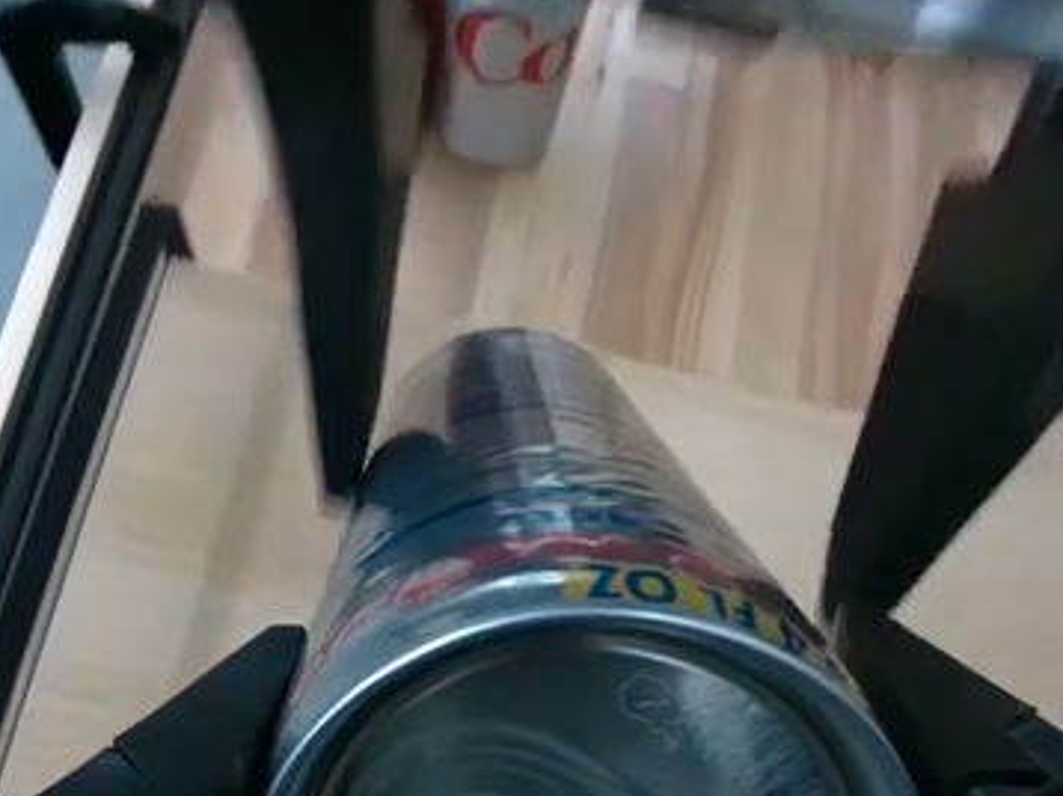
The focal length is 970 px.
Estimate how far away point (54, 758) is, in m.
0.285
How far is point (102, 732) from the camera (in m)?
0.288
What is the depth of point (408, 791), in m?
0.072
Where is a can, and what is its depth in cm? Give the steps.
Pixel: (512, 99)
Opposite edges: (446, 58), (571, 65)
Apparent span = sqrt((571 - 446)^2 + (65 - 58)^2) = 125 px
Actual span ≈ 5.9 cm
Distance from the camera = focal length * actual span / apparent span = 970 * 5.9 / 125 = 45.8 cm
